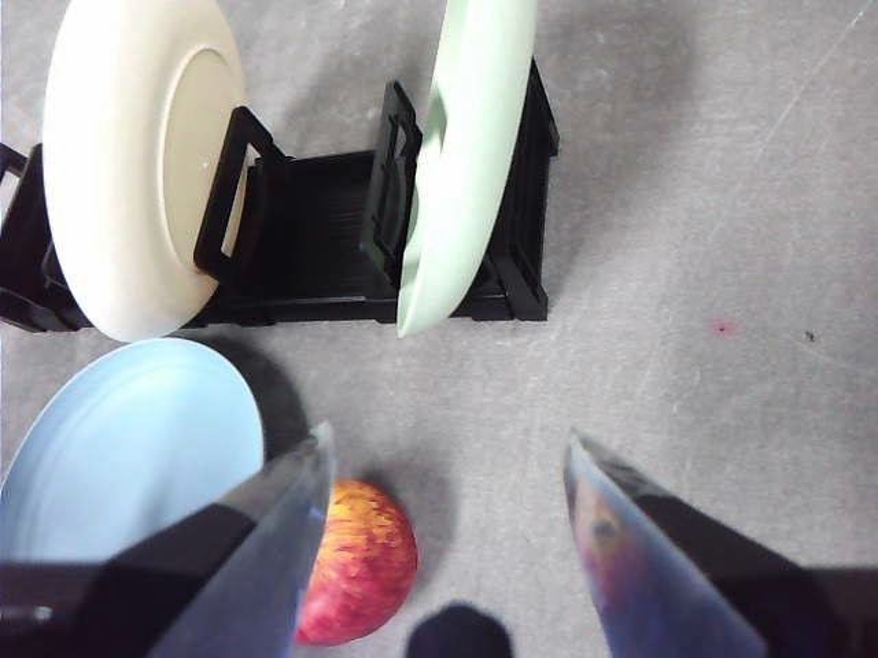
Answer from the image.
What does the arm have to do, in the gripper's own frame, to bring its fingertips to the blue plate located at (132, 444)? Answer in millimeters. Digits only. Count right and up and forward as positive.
[-203, -143, 230]
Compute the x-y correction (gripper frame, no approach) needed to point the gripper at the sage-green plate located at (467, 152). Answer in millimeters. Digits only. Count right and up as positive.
[6, 53]
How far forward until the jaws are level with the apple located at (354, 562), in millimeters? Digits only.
90
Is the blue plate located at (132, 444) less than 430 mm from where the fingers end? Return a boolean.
True
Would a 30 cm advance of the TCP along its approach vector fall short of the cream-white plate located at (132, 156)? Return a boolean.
False
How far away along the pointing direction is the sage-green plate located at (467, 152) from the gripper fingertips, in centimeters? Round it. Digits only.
9
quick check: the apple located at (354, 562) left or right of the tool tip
left
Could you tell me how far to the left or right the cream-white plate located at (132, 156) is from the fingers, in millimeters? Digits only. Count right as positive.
-131
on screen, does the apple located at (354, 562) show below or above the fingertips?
Below
